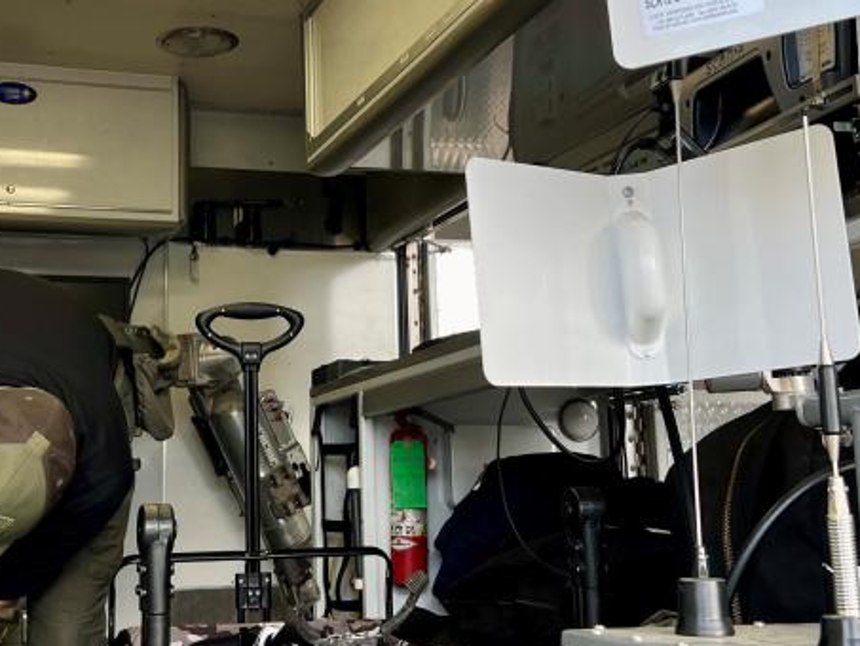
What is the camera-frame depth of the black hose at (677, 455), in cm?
165.7
